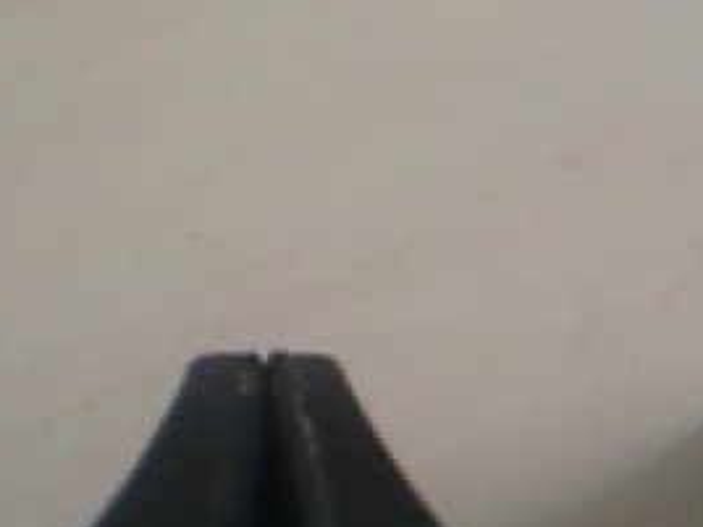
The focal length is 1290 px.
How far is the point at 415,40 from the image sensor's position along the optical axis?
1.929 ft

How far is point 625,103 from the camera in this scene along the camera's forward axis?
549 millimetres

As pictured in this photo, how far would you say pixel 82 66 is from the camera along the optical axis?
61.6 cm

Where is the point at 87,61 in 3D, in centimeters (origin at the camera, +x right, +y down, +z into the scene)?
(-12.9, -9.8, 61.8)

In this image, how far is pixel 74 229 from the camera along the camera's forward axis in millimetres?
561

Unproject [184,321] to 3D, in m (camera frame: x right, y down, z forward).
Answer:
(-0.068, 0.023, 0.526)

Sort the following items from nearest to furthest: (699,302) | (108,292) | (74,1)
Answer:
(699,302) < (108,292) < (74,1)

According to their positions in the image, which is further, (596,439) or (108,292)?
(108,292)

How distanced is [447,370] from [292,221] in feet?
0.32

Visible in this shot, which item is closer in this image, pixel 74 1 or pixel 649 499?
pixel 649 499

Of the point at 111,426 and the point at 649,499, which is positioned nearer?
the point at 649,499

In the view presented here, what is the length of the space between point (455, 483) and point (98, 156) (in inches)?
8.90

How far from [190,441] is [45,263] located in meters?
0.47

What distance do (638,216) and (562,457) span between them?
10.6 cm

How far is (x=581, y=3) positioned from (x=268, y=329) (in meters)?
0.21

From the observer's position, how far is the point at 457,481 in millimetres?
471

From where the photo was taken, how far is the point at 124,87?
604 millimetres

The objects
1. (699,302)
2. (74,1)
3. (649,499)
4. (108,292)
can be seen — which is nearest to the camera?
(649,499)

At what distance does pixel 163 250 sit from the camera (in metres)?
0.55

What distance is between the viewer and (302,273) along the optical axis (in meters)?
0.53

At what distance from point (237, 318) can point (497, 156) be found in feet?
0.42

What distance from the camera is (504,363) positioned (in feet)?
1.61

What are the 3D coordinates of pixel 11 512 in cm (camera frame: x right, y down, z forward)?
(-12.8, 9.3, 49.3)
